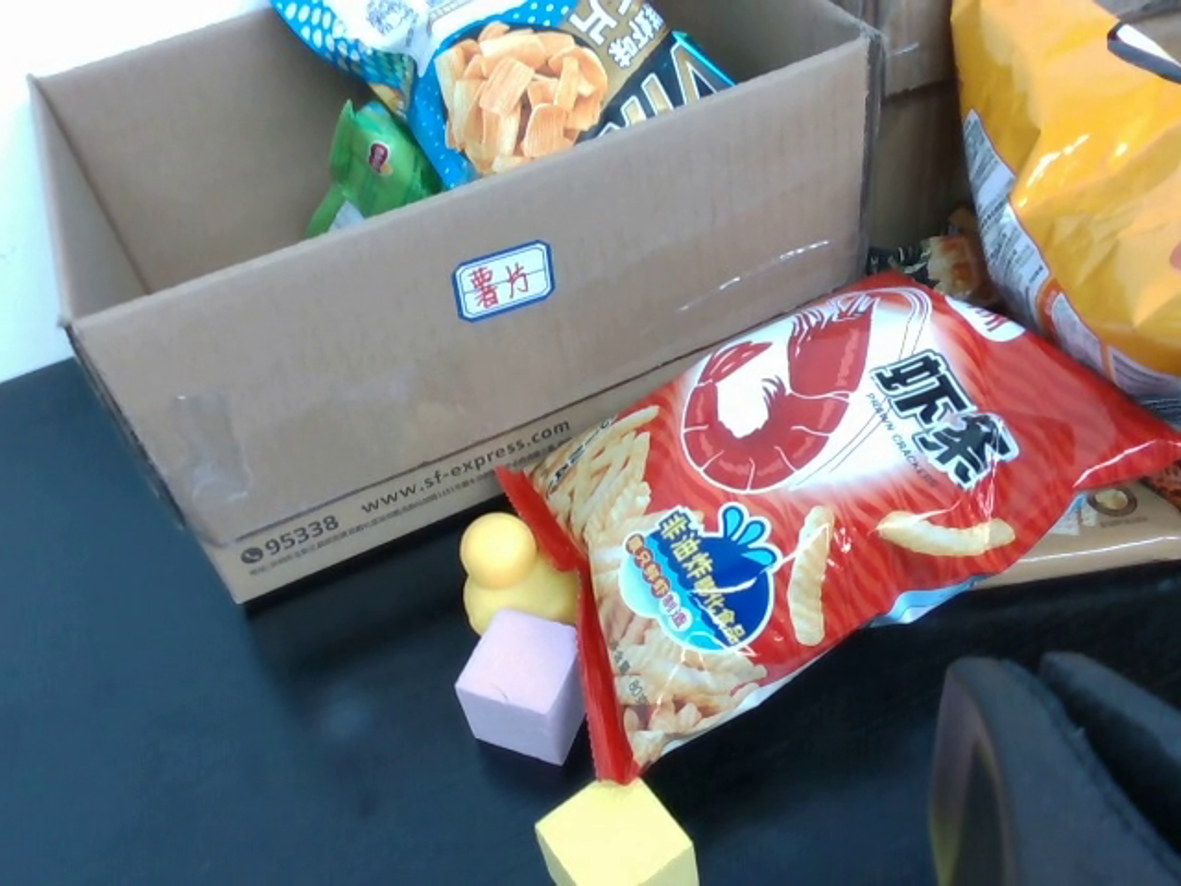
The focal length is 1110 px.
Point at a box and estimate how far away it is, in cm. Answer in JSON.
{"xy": [333, 390], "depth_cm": 41.5}
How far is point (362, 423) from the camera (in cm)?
43.0
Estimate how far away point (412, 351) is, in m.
0.42
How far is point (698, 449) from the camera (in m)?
0.39
